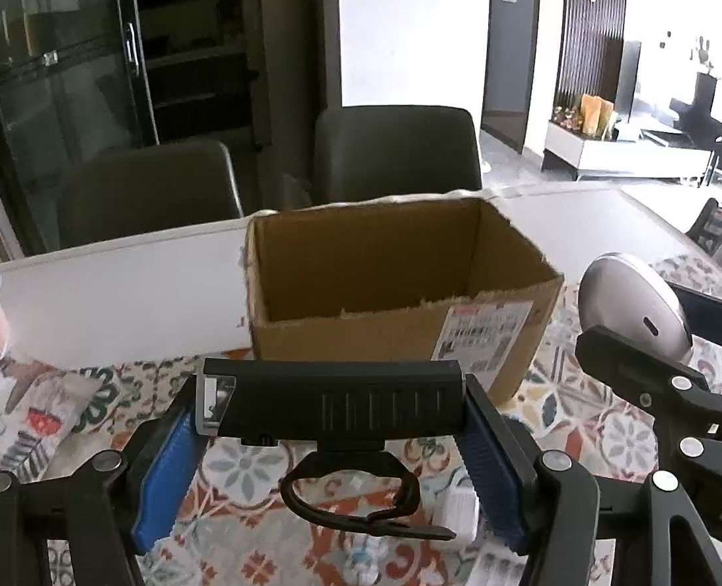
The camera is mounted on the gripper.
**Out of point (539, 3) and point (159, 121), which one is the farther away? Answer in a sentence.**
That would be point (159, 121).

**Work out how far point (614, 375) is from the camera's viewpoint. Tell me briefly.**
Approximately 12 cm.

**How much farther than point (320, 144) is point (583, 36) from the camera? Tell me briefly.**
Just about 128 cm.

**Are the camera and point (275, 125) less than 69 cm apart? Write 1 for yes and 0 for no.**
0

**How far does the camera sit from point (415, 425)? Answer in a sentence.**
I'd say 10 cm.

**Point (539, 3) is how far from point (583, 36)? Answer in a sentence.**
It comes to 40 cm.

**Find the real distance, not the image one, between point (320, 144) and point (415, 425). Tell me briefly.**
Just about 81 cm.

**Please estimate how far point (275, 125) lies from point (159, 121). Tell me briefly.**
approx 188 cm

